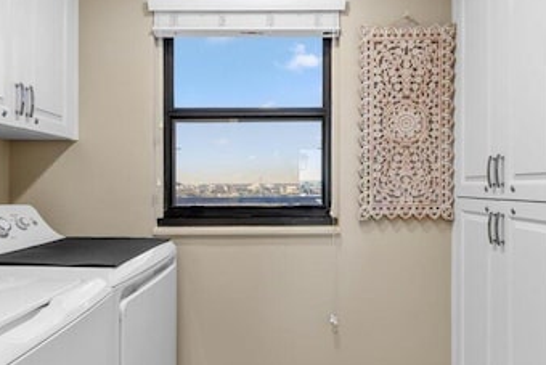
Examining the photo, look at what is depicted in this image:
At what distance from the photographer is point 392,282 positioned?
8.19ft

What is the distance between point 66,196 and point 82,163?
0.60ft

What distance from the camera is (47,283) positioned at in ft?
4.39

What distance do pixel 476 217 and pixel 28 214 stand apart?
203cm

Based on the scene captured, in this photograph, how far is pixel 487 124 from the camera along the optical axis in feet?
6.84

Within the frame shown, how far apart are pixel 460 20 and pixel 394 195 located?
88 centimetres

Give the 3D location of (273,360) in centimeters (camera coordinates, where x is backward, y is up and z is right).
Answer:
(-249, -89, 1)

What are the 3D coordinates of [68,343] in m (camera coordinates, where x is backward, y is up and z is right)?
(-1.14, -0.36, -0.46)

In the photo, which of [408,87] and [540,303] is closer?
[540,303]

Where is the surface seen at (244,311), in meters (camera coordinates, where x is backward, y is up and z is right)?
(-2.50, -0.64, -0.14)

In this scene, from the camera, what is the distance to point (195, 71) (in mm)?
2665

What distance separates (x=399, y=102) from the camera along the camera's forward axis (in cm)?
248

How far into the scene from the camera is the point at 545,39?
1645 millimetres

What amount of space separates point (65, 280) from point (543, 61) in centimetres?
162

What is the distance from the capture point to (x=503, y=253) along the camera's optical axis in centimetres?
192

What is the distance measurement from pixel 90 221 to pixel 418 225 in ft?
5.33

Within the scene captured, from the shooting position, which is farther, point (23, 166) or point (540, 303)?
point (23, 166)

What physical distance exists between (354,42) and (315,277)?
1175mm

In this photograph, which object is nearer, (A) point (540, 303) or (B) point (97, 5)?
(A) point (540, 303)

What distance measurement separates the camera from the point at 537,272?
166cm

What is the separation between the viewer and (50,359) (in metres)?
1.05
